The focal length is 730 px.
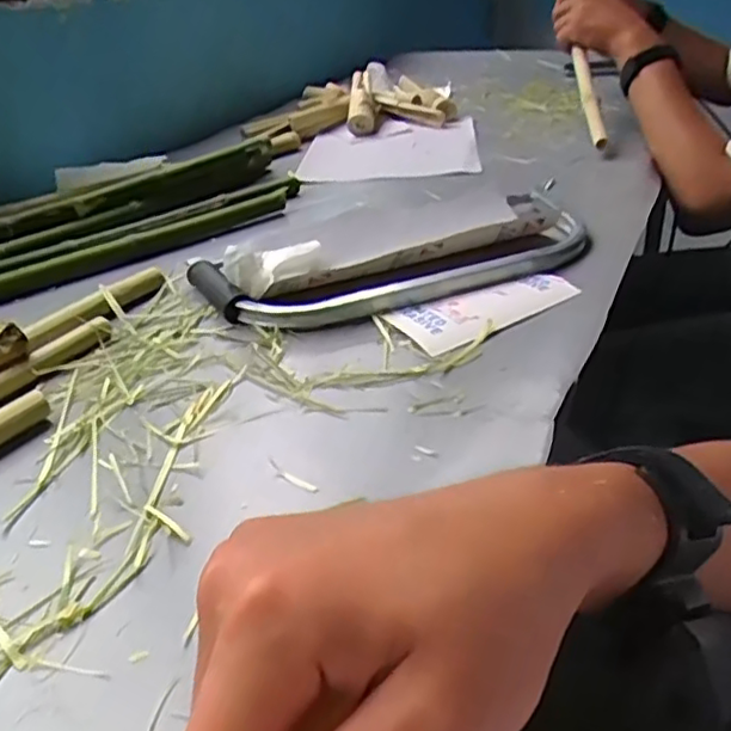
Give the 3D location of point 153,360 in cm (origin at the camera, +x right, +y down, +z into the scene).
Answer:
(-15.5, -0.4, 53.6)

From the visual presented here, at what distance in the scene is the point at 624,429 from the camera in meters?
1.092

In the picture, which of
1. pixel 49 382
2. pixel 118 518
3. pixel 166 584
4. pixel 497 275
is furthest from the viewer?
pixel 497 275

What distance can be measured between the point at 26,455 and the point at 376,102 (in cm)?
85.0

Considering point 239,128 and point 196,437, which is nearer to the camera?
point 196,437

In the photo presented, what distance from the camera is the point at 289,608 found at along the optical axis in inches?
6.34

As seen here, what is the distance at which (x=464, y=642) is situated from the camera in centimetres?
16.6

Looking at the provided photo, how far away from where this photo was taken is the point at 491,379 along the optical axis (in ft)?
1.590

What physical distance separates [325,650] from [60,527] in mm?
277

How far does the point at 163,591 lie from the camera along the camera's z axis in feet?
1.145

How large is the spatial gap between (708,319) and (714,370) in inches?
3.02

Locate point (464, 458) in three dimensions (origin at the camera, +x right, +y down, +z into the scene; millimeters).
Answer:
(57, 53, 422)

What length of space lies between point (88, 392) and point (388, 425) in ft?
0.718

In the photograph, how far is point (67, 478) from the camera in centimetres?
42.7

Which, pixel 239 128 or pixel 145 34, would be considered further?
pixel 145 34

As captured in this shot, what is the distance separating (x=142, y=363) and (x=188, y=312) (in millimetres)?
86

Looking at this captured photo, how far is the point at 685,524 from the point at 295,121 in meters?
0.916

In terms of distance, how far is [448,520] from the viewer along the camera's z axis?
202 millimetres

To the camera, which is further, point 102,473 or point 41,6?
point 41,6

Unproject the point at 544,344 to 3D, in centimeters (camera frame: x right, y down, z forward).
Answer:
(12.4, -1.5, 51.1)

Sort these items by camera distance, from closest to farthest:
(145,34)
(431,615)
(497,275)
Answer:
(431,615) < (497,275) < (145,34)

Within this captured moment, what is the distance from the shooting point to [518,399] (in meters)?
0.461

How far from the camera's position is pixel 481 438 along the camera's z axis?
434mm
